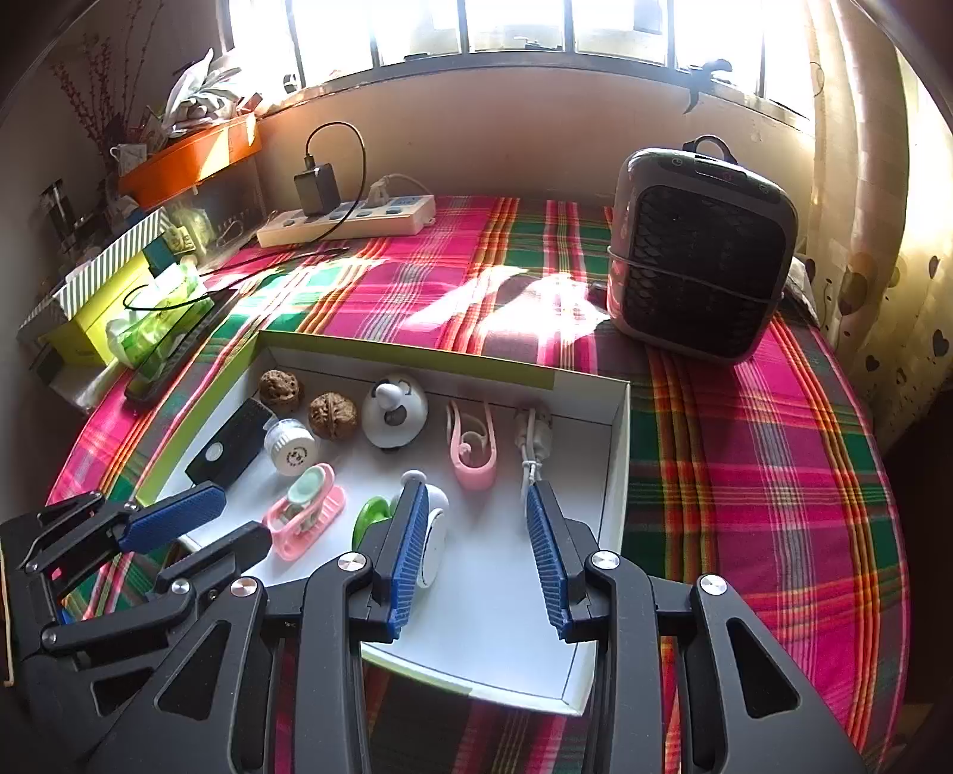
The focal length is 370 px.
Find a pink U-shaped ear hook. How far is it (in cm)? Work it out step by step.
Location: (477, 436)
Edge pixels: (470, 415), (474, 490)
Size in the image = sqrt((474 - 470)^2 + (490 - 415)^2) = 75 px
Actual size ≈ 3.8 cm
Depth = focal length * actual size / size in the image = 370 * 3.8 / 75 = 18.7 cm
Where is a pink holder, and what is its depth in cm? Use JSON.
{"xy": [292, 539], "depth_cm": 15.2}
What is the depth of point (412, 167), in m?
0.467
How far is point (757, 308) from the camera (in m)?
0.166
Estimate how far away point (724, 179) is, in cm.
13.6
